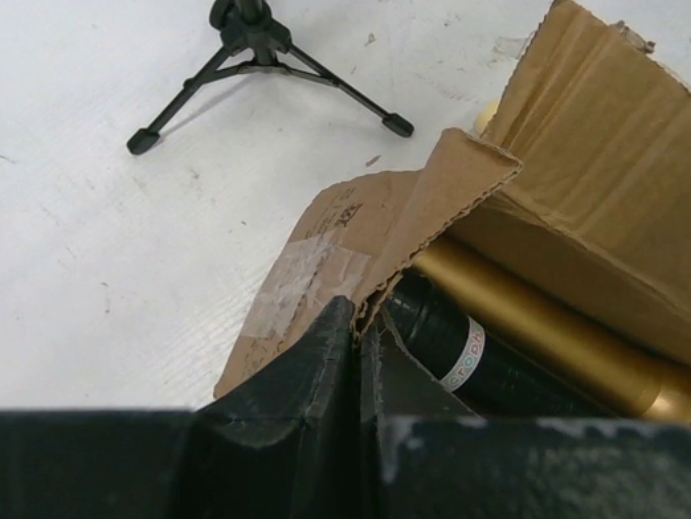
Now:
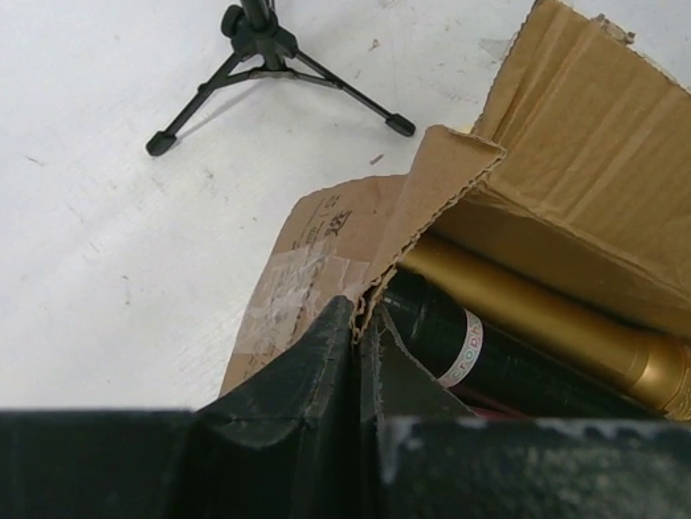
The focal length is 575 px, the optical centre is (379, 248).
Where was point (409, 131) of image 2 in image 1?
[407, 132]
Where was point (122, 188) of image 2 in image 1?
[101, 189]
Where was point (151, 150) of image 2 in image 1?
[132, 148]
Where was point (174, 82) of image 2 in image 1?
[156, 76]
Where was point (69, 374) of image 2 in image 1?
[44, 387]
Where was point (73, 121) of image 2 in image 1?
[47, 115]
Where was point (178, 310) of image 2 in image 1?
[161, 319]
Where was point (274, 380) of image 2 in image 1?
on the gripper
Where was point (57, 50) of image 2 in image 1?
[29, 39]
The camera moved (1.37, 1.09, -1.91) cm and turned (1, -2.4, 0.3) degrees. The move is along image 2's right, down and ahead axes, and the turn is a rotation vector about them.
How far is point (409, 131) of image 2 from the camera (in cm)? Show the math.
Same point in image 1: (407, 132)
Lens distortion: small
Corrected for the turn = (407, 132) rotated by (-1, 2.4, -0.3) degrees = (430, 142)
Parallax in x = 430 - 409 = 21 px
Pixels from centre = 430 - 379 = 51 px
Depth = (focal length × move right - pixels from centre × move ahead) / parallax = (575 × 1.37 - 51 × (-1.91)) / 21 = (787.75 - (-97.41)) / 21 = 885.16 / 21 = 42.2 cm
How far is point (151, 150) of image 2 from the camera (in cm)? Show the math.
Same point in image 1: (132, 148)
Lens distortion: small
Corrected for the turn = (132, 148) rotated by (-1, 2.4, -0.3) degrees = (160, 161)
Parallax in y = 161 - 150 = 11 px
Pixels from centre = 161 - 248 = -87 px
Depth = (focal length × move down - pixels from centre × move ahead) / parallax = (575 × 1.09 - (-87) × (-1.91)) / 11 = (626.75 - 166.17) / 11 = 460.58 / 11 = 41.9 cm
